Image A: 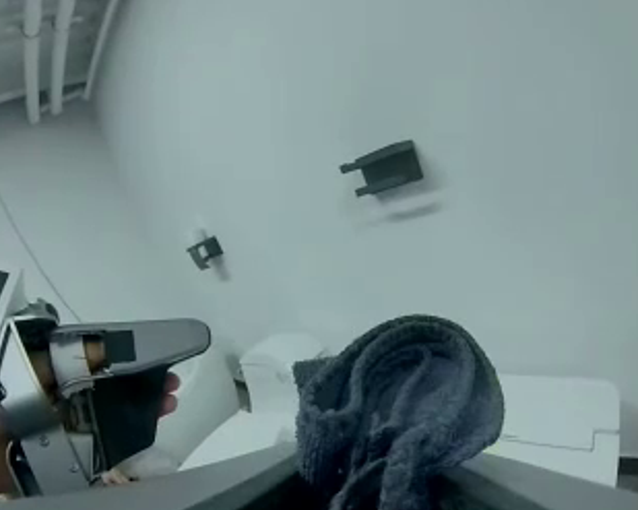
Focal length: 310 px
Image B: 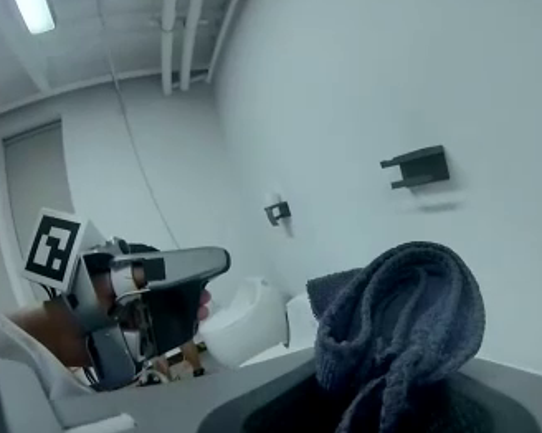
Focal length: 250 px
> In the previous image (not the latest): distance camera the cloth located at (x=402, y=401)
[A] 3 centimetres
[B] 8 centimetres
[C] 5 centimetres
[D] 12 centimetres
B
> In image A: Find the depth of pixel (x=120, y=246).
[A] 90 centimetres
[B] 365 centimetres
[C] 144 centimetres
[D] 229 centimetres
D
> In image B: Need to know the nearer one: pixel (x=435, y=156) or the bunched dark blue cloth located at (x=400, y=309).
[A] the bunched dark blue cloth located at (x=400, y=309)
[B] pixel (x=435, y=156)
A
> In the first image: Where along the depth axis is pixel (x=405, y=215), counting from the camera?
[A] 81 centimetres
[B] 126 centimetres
A
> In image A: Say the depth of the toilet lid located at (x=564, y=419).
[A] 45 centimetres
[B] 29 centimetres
A
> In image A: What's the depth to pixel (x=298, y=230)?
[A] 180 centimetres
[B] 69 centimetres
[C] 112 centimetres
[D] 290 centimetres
C
